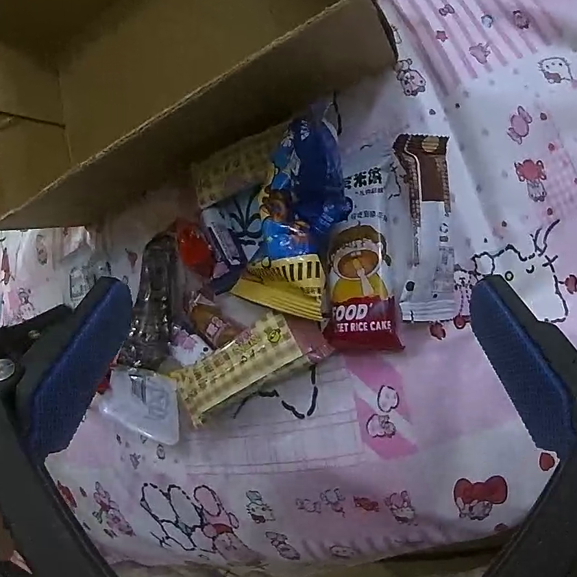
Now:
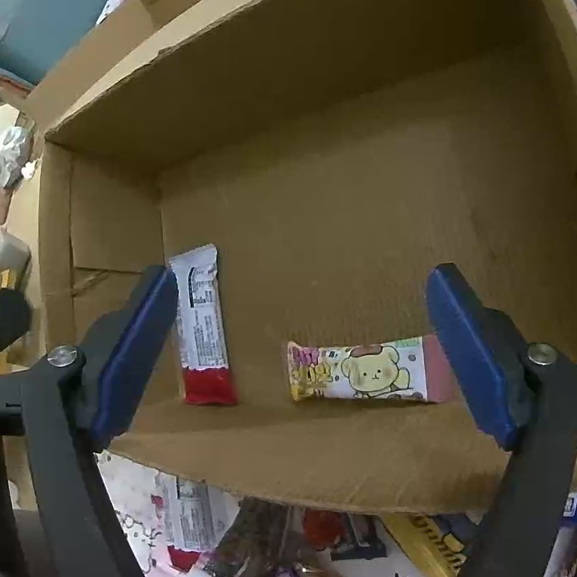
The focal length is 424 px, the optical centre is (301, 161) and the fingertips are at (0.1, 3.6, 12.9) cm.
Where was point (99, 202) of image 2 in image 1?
[12, 66]
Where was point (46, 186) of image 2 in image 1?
out of view
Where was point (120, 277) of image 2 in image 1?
[30, 123]
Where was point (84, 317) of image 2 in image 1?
[5, 150]
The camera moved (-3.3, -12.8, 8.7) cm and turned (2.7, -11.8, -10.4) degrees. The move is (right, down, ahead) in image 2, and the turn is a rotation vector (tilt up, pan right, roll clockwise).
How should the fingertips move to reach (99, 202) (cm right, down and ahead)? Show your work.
Match in image 1: (12, 66)
Lens distortion: too large to triangulate
Depth by eye ~ 25.9 cm
Right of the camera ~ -13.4 cm
Down from the camera ~ 2.7 cm
Offset = (right, down, depth) - fingertips = (-13.4, 2.7, 25.9) - (0.1, 3.6, 12.9) = (-13.5, -0.9, 13.0) cm
Would closing now pinch that exact spot? no
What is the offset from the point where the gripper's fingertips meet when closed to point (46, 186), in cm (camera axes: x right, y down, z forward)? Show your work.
Match in image 1: out of view, so can't triangulate
Depth by eye ~ 22.7 cm
Right of the camera ~ -15.7 cm
Down from the camera ~ 1.5 cm
Offset = (right, down, depth) - fingertips = (-15.7, 1.5, 22.7) - (0.1, 3.6, 12.9) = (-15.8, -2.1, 9.8) cm
Would closing now pinch that exact spot? no
